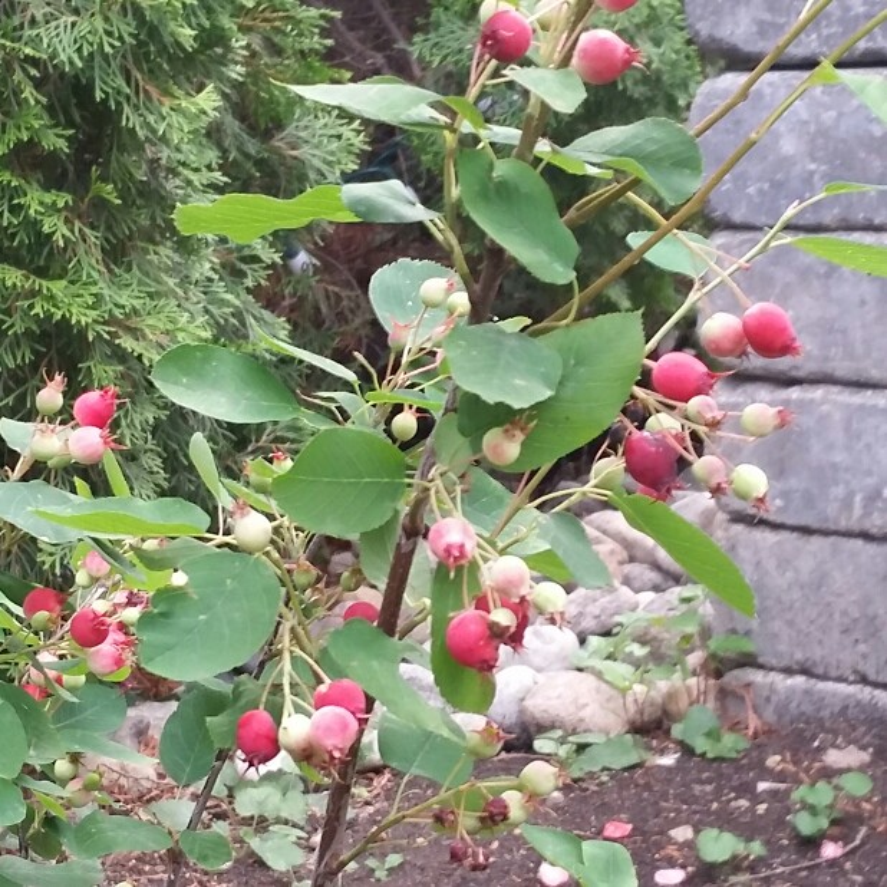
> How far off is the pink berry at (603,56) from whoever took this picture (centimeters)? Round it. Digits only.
33
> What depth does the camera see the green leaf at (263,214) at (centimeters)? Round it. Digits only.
36
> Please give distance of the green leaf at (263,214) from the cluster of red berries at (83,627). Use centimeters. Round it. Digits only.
11
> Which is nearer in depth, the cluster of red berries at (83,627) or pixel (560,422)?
pixel (560,422)
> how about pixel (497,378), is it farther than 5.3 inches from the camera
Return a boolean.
True
